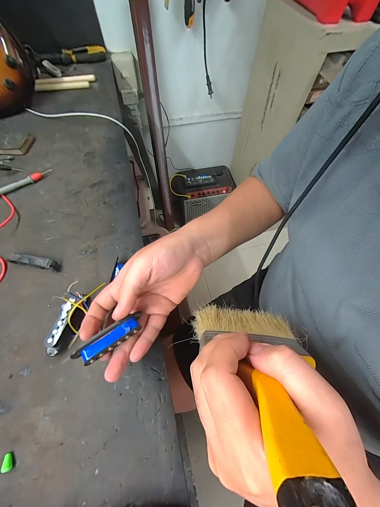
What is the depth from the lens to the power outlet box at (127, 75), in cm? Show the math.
Opposite edges: (120, 52), (133, 104)
Real span across the view ≈ 18.7 cm
Apparent span = √((133 − 120)² + (104 − 52)²) = 54 px
Focal length ≈ 210 px
Depth = focal length × real span / apparent span = 210 × 18.7 / 54 = 72.7 cm
